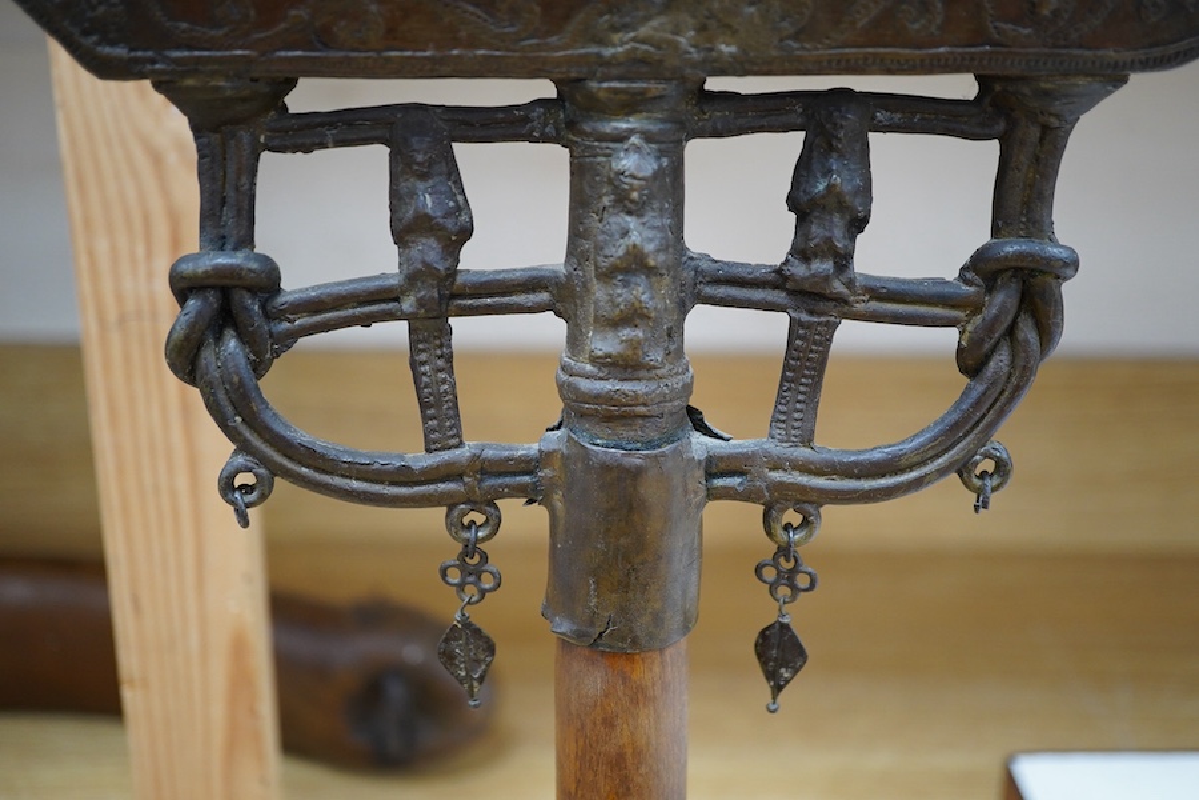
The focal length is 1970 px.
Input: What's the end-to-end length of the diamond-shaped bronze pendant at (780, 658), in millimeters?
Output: It's about 24 mm long.
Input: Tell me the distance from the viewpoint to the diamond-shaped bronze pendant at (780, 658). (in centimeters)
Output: Estimated at 51.4 cm.
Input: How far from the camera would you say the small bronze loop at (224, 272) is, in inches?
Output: Roughly 18.5 in from the viewpoint.
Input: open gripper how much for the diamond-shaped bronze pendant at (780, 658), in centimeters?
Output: Around 1.4 cm, I'd say.
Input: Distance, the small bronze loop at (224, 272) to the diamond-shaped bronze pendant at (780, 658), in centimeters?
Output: Just about 17.3 cm.
